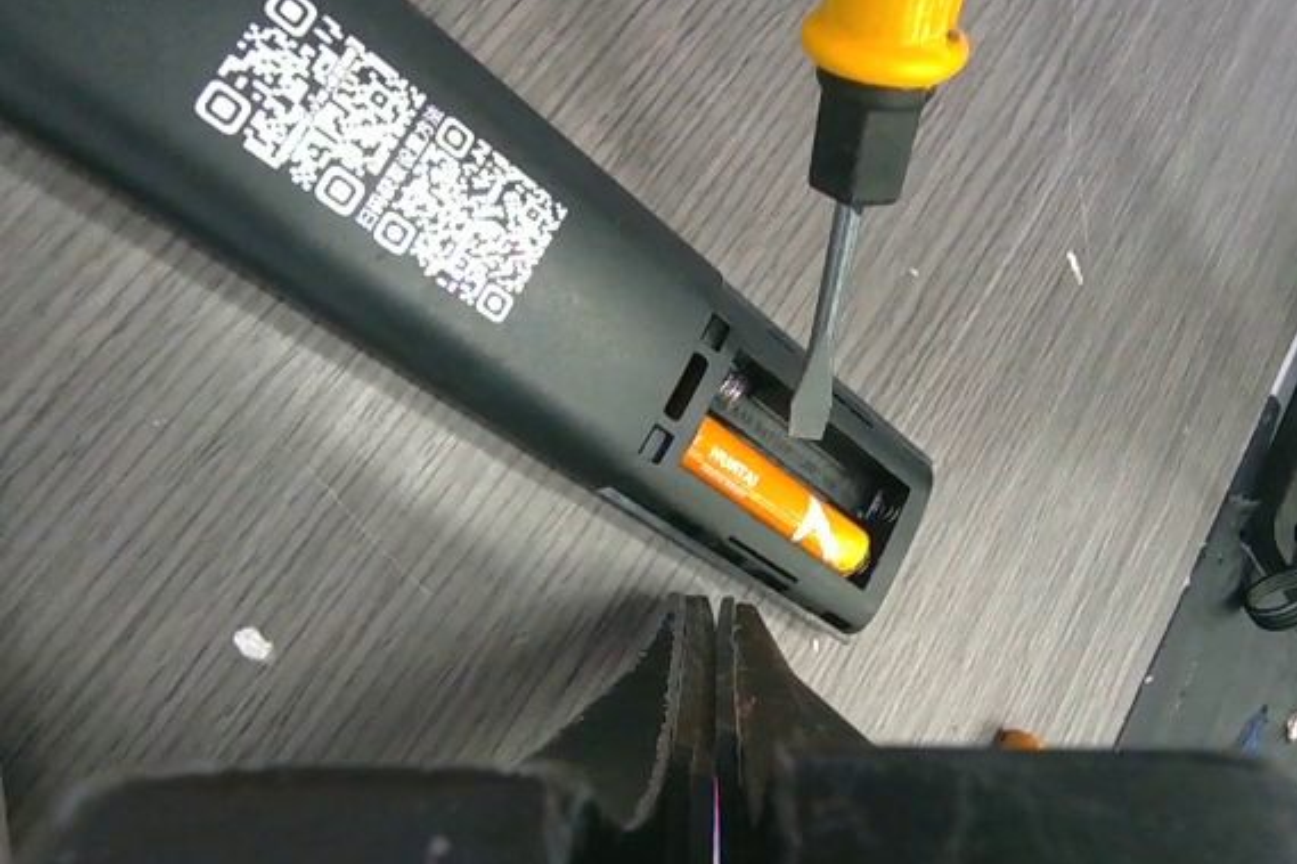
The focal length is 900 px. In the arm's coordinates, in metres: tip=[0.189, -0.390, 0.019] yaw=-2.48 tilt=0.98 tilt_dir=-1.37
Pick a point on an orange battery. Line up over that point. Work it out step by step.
Orange battery: pixel (721, 459)
Where the gripper would land: (690, 612)
Error right in the picture ≈ -0.003 m
Error up in the picture ≈ 0.026 m
Picture right, in the arm's axes = (cos(yaw), sin(yaw)) = (cos(-2.48), sin(-2.48)) = (-0.789, -0.614)
Picture up, in the arm's axes = (-sin(yaw), cos(yaw)) = (0.614, -0.789)
Move = error right × picture right + error up × picture up = -0.003 × (-0.789, -0.614) + 0.026 × (0.614, -0.789) = (0.018, -0.019) m
New position = tip + move = (0.189, -0.390) + (0.018, -0.019) = (0.207, -0.409) m
Distance to move = √(0.018² + (-0.019)²) = 0.026 m
Lined up before moving (within 0.02 m)? 0.026 ≥ 0.02, so no
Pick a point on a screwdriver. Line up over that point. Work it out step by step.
Screwdriver: pixel (883, 42)
Where the gripper would land: (690, 612)
Error right in the picture ≈ -0.013 m (measured parallel to the ground, though from here the point appears right of the landing spot)
Error up in the picture ≈ 0.070 m
Picture right, in the arm's axes = (cos(yaw), sin(yaw)) = (cos(-2.48), sin(-2.48)) = (-0.789, -0.614)
Picture up, in the arm's axes = (-sin(yaw), cos(yaw)) = (0.614, -0.789)
Move = error right × picture right + error up × picture up = -0.013 × (-0.789, -0.614) + 0.070 × (0.614, -0.789) = (0.053, -0.047) m
New position = tip + move = (0.189, -0.390) + (0.053, -0.047) = (0.242, -0.437) m
Distance to move = √(0.053² + (-0.047)²) = 0.071 m
Lined up before moving (within 0.02 m)? 0.071 ≥ 0.02, so no
